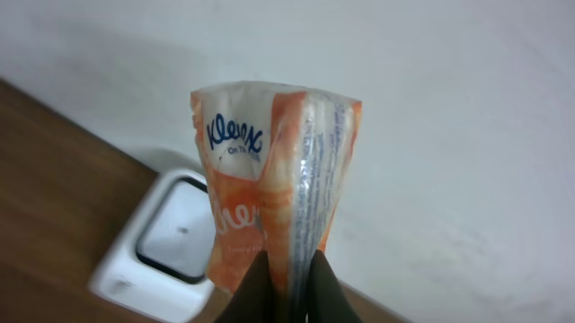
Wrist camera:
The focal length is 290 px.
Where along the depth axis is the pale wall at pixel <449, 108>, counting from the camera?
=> roughly 22 cm
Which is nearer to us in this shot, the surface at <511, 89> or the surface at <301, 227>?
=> the surface at <301, 227>
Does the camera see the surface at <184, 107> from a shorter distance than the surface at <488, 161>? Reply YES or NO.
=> NO
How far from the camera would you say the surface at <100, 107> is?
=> roughly 32 cm
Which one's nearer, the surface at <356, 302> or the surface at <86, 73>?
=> the surface at <86, 73>
